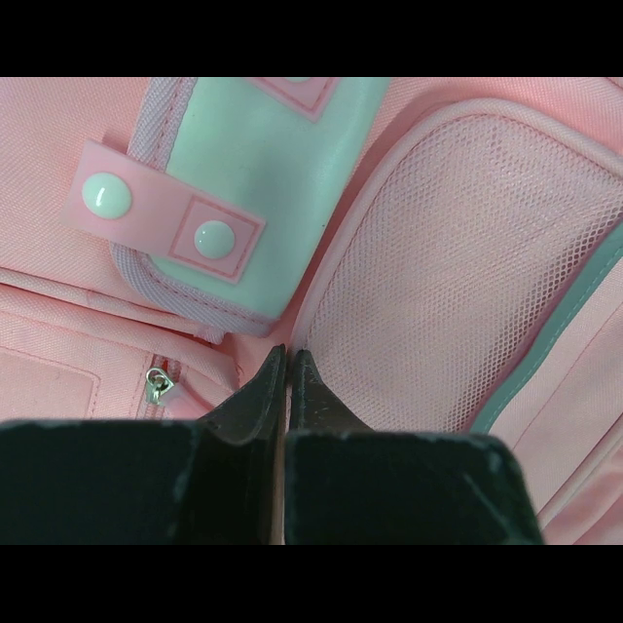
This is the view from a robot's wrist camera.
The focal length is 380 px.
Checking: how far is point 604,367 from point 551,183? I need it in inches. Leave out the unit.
3.4

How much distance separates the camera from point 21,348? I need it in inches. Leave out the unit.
5.4

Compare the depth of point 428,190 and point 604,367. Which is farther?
point 604,367

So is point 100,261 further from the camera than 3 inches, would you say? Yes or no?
Yes

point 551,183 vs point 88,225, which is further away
point 551,183

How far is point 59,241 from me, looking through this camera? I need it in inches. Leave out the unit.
4.9

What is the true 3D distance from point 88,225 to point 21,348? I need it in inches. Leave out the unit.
2.4

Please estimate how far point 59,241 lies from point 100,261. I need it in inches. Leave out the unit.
0.5

